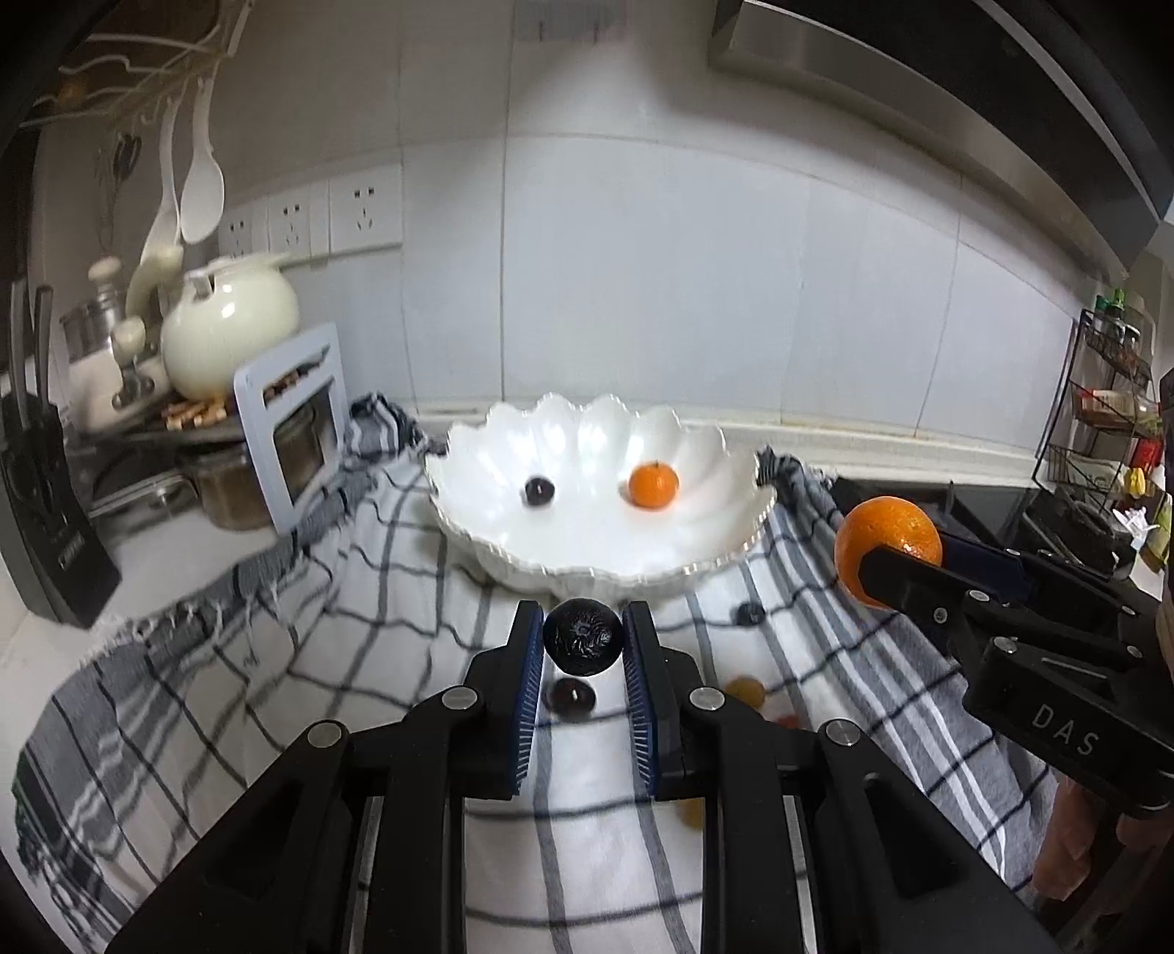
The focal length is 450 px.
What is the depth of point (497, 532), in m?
0.369
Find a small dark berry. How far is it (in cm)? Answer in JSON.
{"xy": [748, 614], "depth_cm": 30.6}
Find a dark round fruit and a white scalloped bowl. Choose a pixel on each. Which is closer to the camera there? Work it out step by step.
Dark round fruit: pixel (580, 630), depth ~ 11.6 cm
White scalloped bowl: pixel (593, 544), depth ~ 37.3 cm
Compare the depths: 11.6 < 37.3
Answer: dark round fruit
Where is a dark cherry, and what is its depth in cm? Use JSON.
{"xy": [540, 492], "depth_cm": 40.3}
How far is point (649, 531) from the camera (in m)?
0.390
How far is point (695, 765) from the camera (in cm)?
6.3
